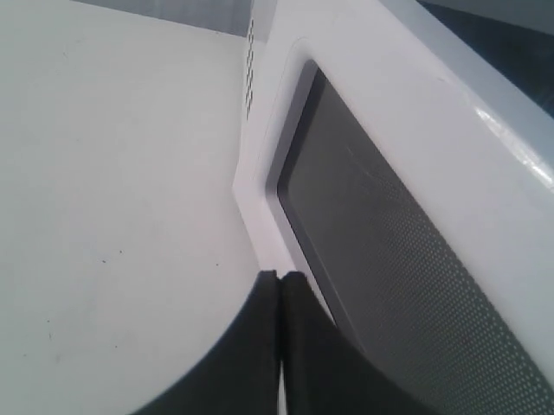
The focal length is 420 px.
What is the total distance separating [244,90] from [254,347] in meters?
0.491

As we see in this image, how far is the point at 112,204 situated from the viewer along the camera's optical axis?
15.56 inches

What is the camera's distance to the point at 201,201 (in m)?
0.425

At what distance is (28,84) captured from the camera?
1.614 feet

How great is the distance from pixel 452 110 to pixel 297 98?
14.7 cm

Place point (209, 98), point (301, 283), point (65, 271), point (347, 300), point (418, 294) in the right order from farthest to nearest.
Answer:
point (209, 98) → point (65, 271) → point (347, 300) → point (418, 294) → point (301, 283)

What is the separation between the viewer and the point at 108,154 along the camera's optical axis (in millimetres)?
442

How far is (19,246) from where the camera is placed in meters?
0.340

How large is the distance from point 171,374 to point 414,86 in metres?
0.245

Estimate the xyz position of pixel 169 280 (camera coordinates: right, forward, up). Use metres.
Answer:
(-0.087, 0.351, -0.076)

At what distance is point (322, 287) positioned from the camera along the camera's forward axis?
30.1cm

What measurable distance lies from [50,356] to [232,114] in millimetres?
349

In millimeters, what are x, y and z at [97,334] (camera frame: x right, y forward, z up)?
(-126, 305, -104)

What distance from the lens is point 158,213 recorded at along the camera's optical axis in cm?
40.0

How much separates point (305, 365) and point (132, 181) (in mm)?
381

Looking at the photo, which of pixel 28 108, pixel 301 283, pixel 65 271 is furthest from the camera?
pixel 28 108

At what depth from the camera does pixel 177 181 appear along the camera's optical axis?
43.7cm

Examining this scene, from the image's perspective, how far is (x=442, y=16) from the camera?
25.7 cm

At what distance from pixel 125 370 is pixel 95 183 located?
0.612 ft

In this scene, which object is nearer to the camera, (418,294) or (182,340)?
(418,294)

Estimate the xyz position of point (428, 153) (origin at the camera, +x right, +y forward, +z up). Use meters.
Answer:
(0.065, 0.181, 0.015)

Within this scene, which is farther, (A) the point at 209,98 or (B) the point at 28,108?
(A) the point at 209,98

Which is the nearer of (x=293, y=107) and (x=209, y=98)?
(x=293, y=107)
